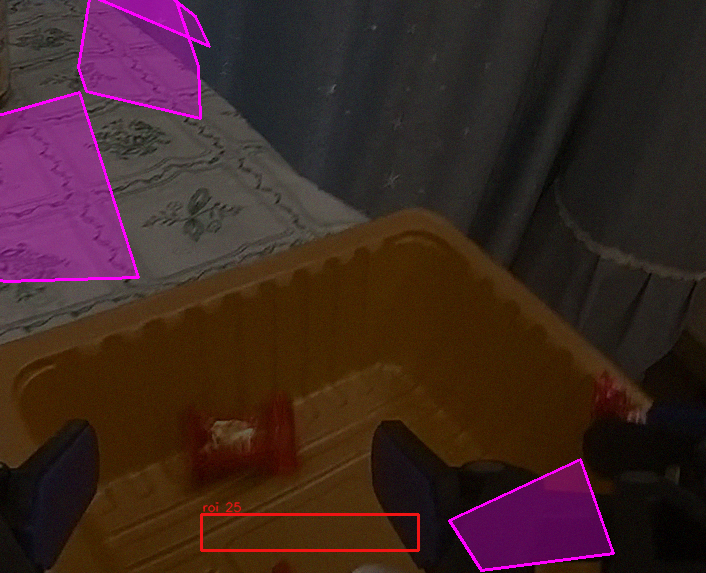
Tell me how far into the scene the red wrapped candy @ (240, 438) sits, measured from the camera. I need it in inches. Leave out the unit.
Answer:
10.4
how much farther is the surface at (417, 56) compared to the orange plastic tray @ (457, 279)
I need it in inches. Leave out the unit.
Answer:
32.5
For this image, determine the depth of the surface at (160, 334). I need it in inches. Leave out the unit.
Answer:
9.5
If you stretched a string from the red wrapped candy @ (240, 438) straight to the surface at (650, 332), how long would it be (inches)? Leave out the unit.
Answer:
48.6
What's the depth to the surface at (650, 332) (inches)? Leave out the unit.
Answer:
52.0
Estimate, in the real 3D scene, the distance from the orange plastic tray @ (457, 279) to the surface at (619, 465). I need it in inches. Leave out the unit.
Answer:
5.1
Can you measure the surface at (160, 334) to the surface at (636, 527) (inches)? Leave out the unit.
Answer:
7.5
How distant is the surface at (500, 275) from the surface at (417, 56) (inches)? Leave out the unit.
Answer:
36.0
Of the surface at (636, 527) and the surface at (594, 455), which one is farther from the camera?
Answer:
surface at (594, 455)
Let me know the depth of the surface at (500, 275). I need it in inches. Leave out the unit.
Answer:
11.8
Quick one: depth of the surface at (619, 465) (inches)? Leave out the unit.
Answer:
7.7
